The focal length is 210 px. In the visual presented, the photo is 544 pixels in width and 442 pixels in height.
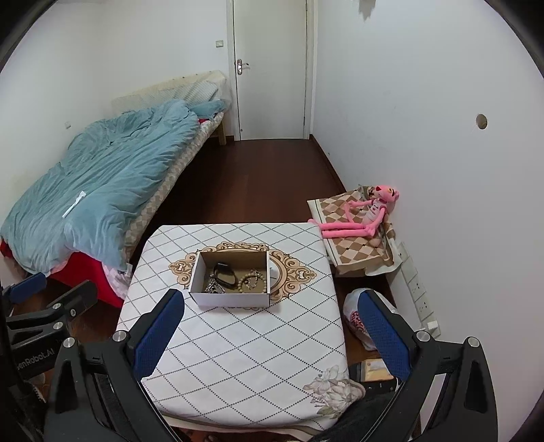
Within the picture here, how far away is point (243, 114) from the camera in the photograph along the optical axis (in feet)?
7.12

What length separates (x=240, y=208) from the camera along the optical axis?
144.7 cm

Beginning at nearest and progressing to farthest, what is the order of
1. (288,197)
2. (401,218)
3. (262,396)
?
(262,396) < (401,218) < (288,197)

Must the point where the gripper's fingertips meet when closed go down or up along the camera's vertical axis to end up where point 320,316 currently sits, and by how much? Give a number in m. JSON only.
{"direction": "down", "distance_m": 0.162}

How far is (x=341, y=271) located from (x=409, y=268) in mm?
300

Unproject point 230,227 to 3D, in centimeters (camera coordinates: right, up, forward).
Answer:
(-12.8, 1.2, 66.9)

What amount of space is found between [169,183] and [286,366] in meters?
0.95

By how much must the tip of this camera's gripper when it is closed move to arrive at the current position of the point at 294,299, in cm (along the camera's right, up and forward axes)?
(5.6, -12.9, 35.7)

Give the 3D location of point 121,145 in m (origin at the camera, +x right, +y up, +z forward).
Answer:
(-1.113, 0.642, 1.179)

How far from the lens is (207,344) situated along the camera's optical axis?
402 millimetres

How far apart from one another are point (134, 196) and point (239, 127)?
1.98 metres

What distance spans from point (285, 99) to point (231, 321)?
93.03 inches

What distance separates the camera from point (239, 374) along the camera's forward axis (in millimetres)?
355

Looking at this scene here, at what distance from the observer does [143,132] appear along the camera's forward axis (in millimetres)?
1346

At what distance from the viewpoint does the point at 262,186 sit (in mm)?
1644

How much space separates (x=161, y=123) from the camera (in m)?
1.29

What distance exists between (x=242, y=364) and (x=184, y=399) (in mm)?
154

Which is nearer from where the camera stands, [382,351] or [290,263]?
[382,351]

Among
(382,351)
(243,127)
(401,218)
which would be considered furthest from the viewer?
(243,127)

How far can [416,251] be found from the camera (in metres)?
0.68

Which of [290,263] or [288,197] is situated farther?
[288,197]

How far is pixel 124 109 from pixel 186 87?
2.882 ft

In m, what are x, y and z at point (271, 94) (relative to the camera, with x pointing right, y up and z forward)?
(0.015, 1.545, 2.009)

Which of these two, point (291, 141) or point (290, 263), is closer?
point (290, 263)

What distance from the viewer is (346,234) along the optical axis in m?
0.93

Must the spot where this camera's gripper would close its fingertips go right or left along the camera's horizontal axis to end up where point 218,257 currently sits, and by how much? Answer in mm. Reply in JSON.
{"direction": "left", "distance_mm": 132}

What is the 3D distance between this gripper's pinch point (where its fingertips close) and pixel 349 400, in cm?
38.9
